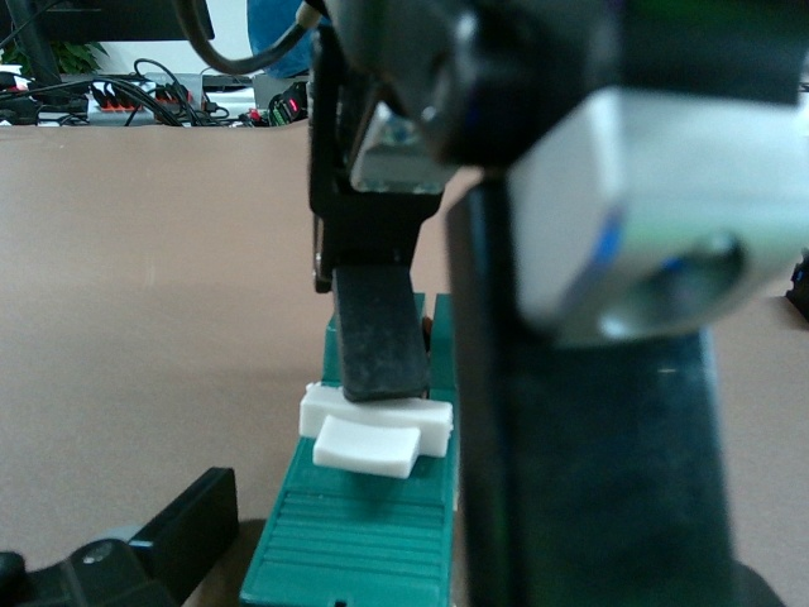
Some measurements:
**Euclidean distance, fingertips → the white toggle seen at x=374, y=436, in mm? No need to be exact.**
56 mm

**Measure how far the load switch seen at x=360, y=538 is from the gripper's fingertips. I need it in mm. No need to be exact.**
55 mm

